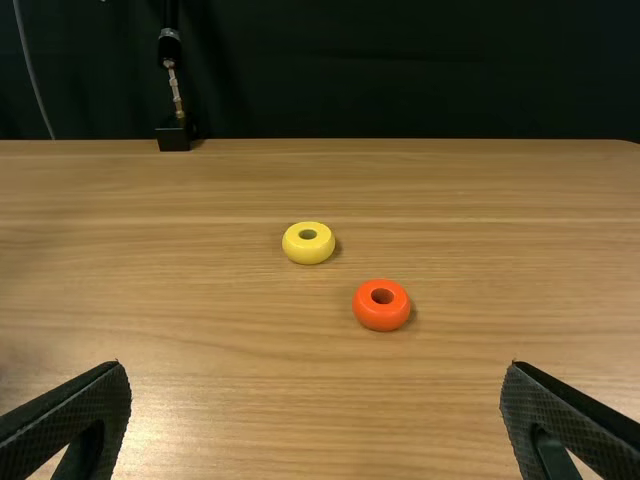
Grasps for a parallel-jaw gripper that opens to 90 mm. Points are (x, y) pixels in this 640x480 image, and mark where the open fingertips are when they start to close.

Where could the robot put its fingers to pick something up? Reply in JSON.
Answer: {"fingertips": [[339, 305], [422, 318]]}

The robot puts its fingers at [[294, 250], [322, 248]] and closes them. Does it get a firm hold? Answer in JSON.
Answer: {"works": false, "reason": "too_narrow"}

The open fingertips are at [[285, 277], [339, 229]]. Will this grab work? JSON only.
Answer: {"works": true}

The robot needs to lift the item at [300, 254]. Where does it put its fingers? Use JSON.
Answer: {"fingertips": [[271, 250], [345, 248]]}

